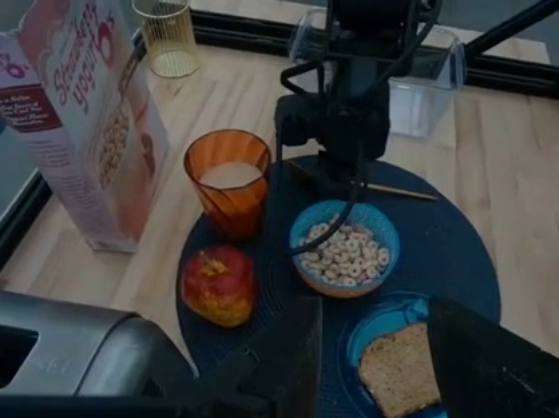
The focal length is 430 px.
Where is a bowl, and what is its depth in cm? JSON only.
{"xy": [364, 215], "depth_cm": 51.4}
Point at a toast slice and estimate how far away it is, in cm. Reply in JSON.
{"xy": [395, 369], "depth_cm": 45.1}
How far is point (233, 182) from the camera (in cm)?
48.8
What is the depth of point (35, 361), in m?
0.249
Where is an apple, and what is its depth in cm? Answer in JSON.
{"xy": [219, 278], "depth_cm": 41.1}
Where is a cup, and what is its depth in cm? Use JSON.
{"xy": [228, 155], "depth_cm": 49.7}
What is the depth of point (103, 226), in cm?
45.7
